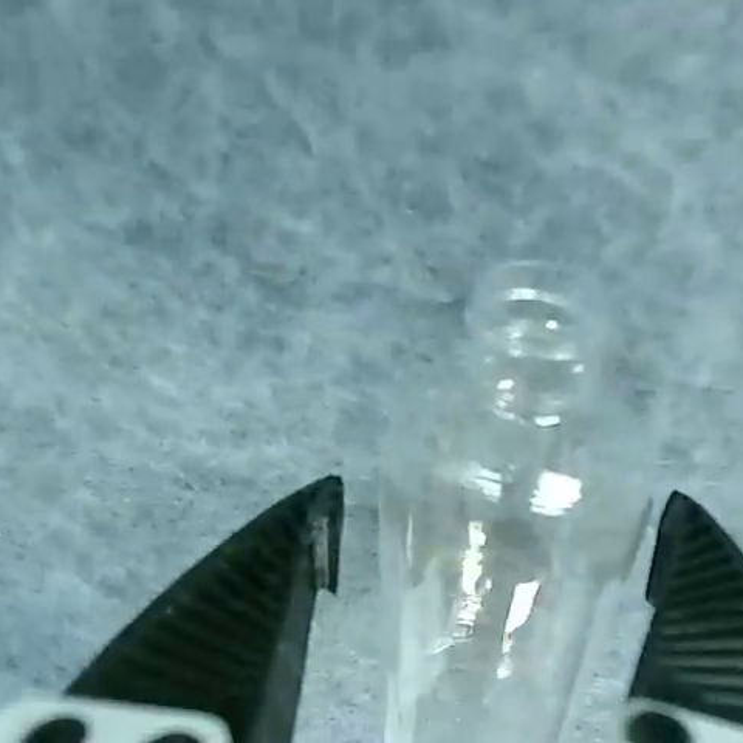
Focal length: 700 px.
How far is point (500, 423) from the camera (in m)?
0.122
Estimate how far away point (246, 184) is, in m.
0.109
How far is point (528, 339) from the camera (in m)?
0.118
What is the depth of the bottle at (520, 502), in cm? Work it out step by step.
True span ≈ 5.0 cm
Edges: (381, 502), (644, 502)
Span in the image = 644 - 381 = 263 px
Depth = focal length * true span / span in the image = 700 * 5.0 / 263 = 13.3 cm
